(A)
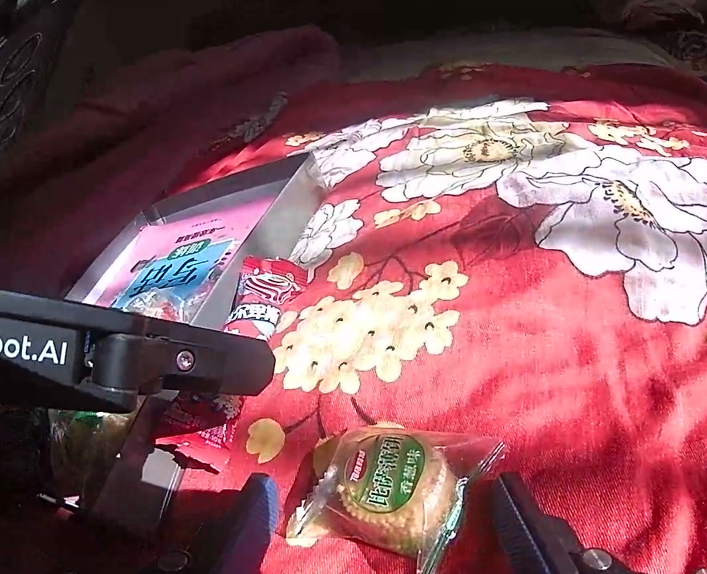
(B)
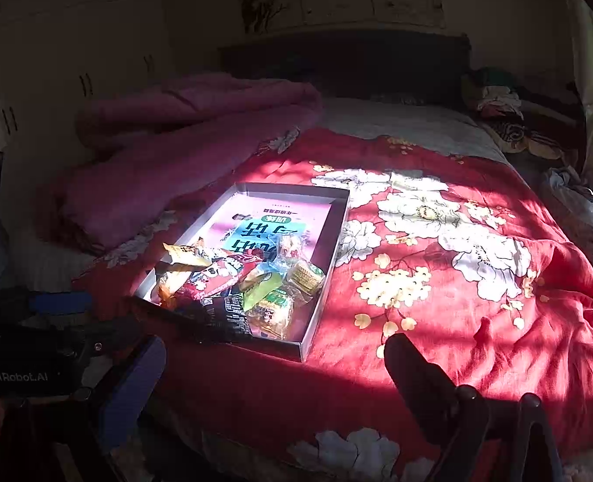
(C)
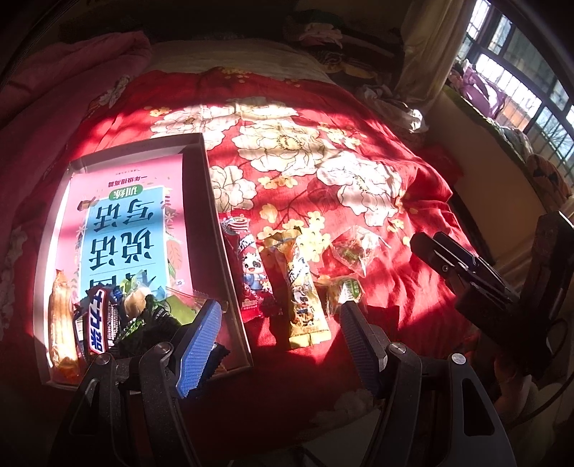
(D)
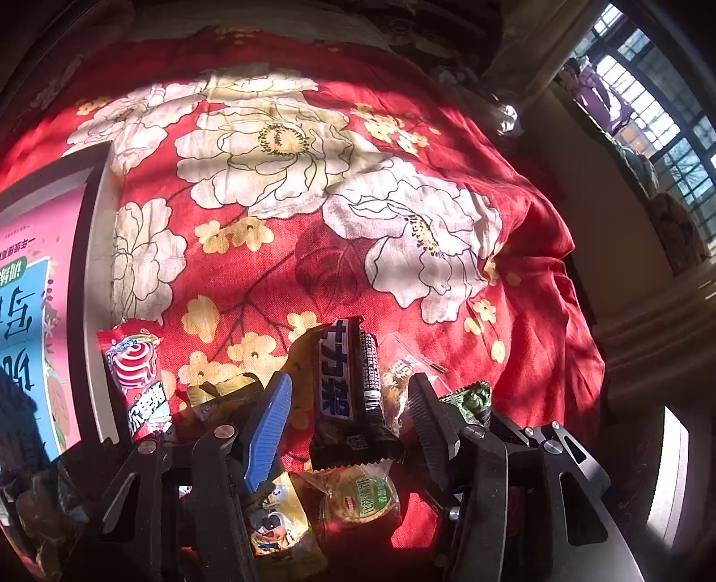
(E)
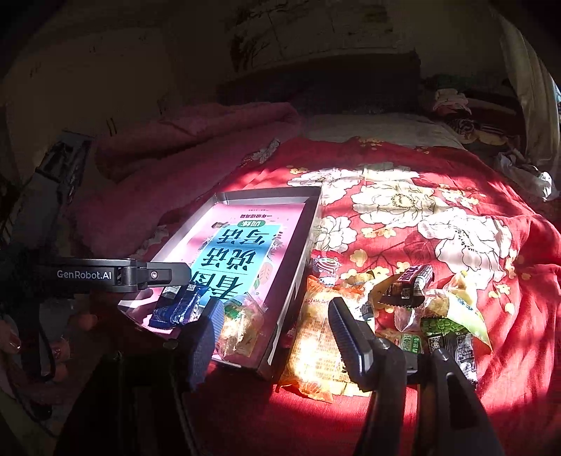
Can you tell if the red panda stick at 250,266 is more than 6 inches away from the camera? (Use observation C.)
Yes.
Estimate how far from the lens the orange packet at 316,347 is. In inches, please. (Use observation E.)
5.7 inches.
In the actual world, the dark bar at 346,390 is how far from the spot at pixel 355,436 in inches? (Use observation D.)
0.8 inches.
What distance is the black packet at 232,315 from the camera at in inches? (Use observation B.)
9.2 inches.
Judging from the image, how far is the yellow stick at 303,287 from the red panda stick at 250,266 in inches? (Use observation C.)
2.1 inches.
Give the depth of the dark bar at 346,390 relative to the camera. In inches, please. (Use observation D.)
4.4 inches.
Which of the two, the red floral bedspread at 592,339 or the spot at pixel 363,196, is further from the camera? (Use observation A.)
The spot at pixel 363,196.
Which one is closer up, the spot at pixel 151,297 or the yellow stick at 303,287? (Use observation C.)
The spot at pixel 151,297.
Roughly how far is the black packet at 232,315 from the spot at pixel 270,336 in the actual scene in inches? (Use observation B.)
1.7 inches.
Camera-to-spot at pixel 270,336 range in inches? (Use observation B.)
9.6 inches.
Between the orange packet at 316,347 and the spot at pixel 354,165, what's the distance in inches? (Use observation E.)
17.2 inches.
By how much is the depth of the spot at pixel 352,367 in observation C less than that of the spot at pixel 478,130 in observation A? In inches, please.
4.9 inches.
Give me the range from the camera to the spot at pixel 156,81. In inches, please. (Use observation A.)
29.3 inches.
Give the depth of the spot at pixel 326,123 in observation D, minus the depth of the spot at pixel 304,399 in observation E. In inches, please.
2.5 inches.
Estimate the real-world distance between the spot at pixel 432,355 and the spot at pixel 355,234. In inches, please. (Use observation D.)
3.5 inches.
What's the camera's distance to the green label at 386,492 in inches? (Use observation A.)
3.9 inches.
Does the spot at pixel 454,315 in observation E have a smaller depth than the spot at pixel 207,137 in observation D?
Yes.
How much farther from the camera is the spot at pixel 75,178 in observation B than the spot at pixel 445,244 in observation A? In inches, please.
8.2 inches.
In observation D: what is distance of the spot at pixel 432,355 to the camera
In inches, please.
6.7 inches.
